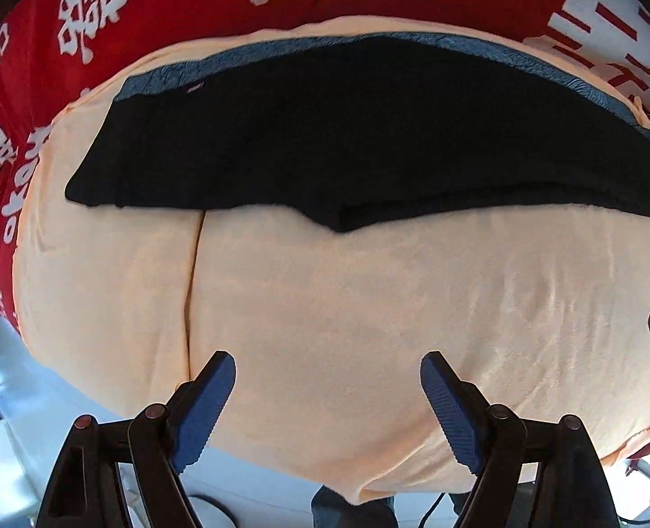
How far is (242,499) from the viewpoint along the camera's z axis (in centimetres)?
57.3

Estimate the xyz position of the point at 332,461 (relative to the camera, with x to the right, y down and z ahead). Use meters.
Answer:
(0.006, 0.152, 0.171)

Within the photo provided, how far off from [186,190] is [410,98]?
0.644 feet

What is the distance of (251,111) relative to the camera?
0.659ft

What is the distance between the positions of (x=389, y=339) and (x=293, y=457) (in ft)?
0.409

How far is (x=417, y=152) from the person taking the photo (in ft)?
0.562

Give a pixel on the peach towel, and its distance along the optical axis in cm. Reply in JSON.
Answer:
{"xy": [370, 324], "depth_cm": 17.3}

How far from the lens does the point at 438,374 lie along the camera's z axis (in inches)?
3.44

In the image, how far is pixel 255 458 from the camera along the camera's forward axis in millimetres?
185

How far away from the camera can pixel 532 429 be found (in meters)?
0.053

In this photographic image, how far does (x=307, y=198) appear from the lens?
0.183m

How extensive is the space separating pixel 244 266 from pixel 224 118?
13.3 cm

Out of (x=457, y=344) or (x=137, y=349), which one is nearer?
(x=457, y=344)

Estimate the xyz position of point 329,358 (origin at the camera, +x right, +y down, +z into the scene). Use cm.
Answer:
(0.3, 6.3, 17.5)

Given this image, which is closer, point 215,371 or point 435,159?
point 215,371

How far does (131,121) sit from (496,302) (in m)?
0.389

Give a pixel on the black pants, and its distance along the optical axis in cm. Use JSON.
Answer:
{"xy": [370, 143], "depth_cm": 17.8}

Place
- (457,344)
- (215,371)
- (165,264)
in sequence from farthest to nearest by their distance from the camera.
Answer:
1. (165,264)
2. (457,344)
3. (215,371)

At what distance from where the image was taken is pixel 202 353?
0.666ft
